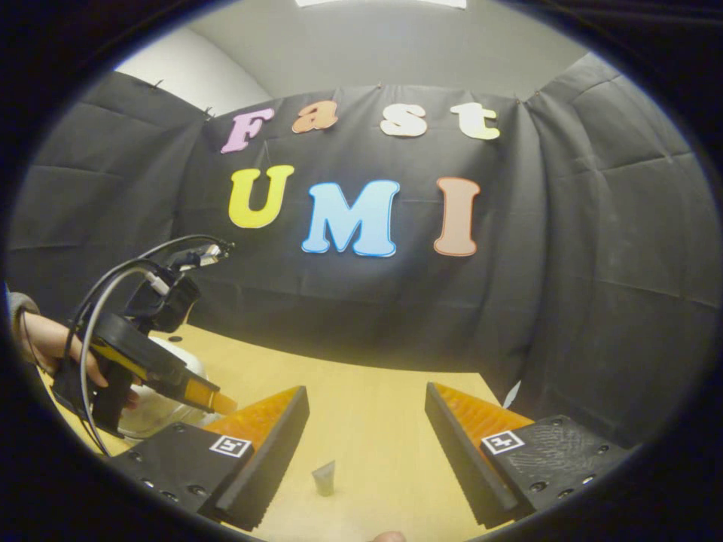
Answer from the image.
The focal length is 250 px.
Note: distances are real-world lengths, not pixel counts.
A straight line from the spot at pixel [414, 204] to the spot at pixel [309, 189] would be 0.40 meters long.
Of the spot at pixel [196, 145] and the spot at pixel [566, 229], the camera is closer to the spot at pixel [566, 229].
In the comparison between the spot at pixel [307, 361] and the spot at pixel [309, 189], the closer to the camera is the spot at pixel [307, 361].
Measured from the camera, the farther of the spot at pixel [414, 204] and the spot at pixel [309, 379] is the spot at pixel [414, 204].
